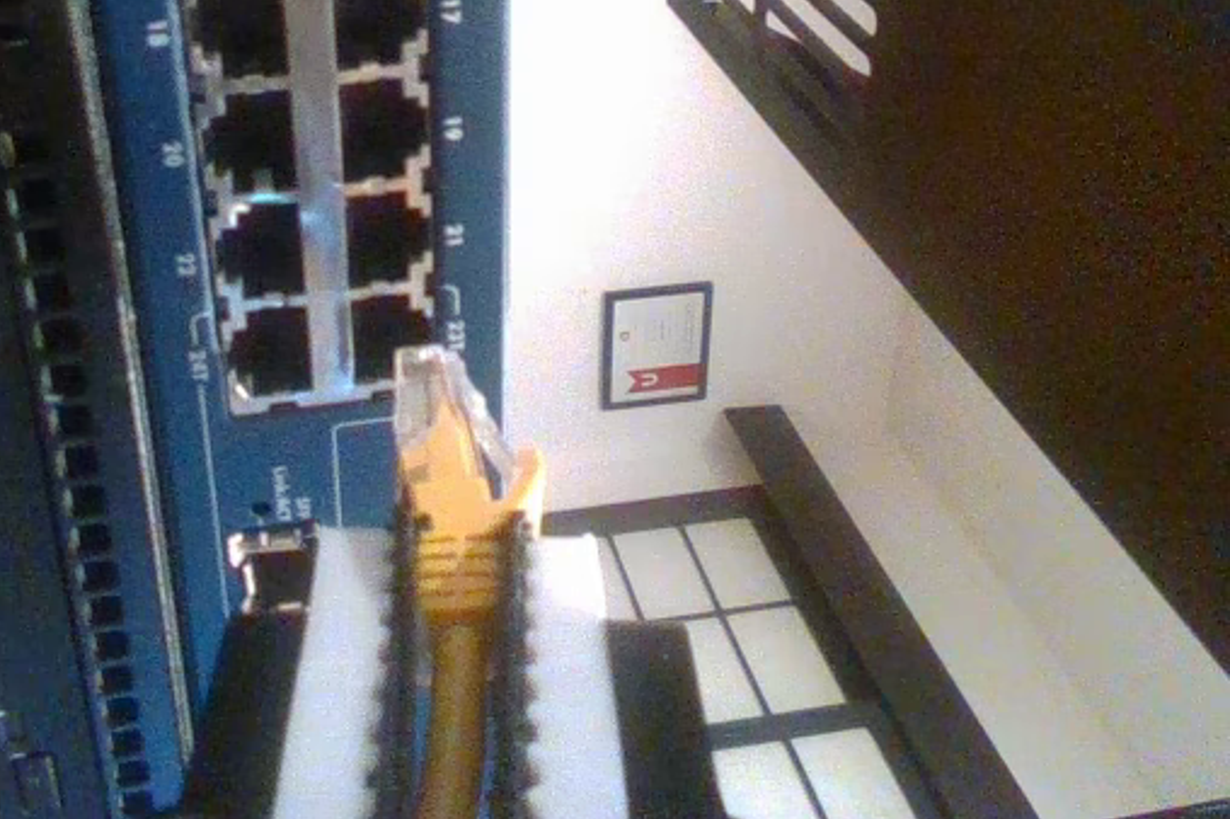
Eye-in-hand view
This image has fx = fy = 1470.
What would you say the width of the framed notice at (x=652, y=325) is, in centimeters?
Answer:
I'd say 25.6 cm.
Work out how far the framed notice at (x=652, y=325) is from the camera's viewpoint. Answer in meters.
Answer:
Looks like 3.487 m.
